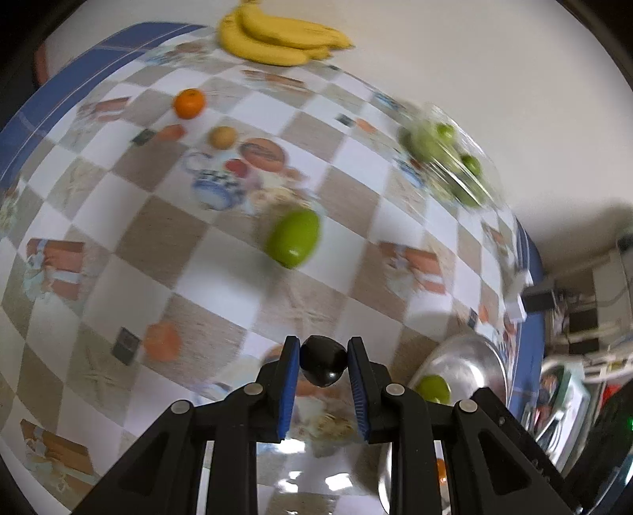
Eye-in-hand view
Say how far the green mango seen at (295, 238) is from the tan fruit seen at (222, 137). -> I'd say 4.9 inches.
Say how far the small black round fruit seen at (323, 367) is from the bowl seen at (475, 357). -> I'd say 9.6 inches.
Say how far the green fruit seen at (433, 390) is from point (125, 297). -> I'd say 10.8 inches.
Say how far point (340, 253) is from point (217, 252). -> I'd say 4.3 inches.
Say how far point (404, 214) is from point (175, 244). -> I'd say 9.5 inches.
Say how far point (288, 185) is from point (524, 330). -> I'd say 19.3 inches.
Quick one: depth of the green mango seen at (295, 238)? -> It's roughly 6.9 inches from the lens.
